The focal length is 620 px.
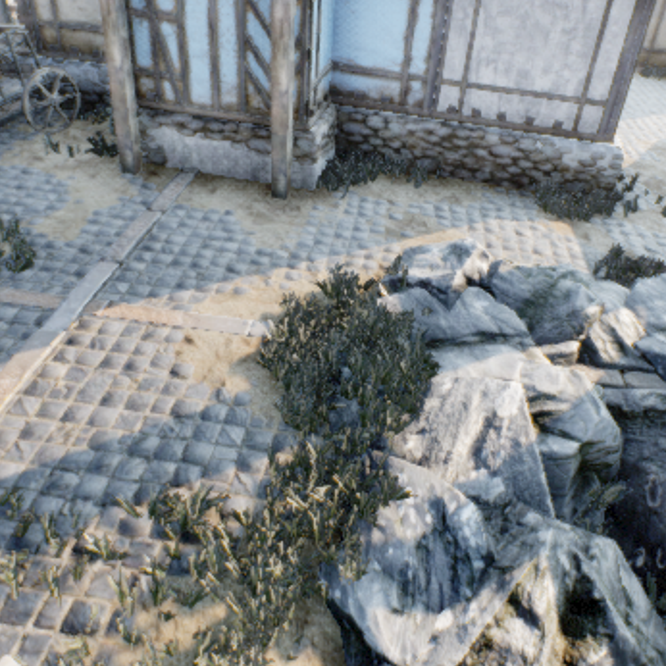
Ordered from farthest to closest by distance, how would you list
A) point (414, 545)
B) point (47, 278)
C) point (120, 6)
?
point (120, 6), point (47, 278), point (414, 545)

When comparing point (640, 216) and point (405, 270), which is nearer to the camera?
point (405, 270)

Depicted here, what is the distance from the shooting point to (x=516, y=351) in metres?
6.78

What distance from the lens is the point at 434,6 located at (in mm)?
9304

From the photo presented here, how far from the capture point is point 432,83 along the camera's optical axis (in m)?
10.0

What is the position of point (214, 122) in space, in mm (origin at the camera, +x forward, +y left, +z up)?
(9794, 1920, 3481)

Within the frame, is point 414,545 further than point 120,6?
No

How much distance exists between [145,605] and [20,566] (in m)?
1.02

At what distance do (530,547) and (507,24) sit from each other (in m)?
8.02

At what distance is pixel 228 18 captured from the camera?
871 cm

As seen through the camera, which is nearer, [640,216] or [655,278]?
[655,278]

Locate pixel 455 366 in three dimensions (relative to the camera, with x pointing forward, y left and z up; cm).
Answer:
(648, -129, -31)

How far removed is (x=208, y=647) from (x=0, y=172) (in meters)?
8.55

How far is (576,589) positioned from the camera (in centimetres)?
480

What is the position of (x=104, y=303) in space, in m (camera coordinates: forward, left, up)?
(7.44, 2.68, 0.40)

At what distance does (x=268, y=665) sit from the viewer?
14.8 ft

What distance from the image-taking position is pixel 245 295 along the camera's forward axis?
772 centimetres

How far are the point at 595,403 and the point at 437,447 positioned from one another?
170 centimetres

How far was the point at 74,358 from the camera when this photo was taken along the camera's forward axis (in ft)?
22.0

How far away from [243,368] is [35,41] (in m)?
9.49

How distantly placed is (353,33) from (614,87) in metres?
4.42

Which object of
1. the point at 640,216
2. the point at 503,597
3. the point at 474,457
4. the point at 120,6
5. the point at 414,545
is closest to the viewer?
the point at 503,597

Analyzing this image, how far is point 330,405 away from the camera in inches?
246
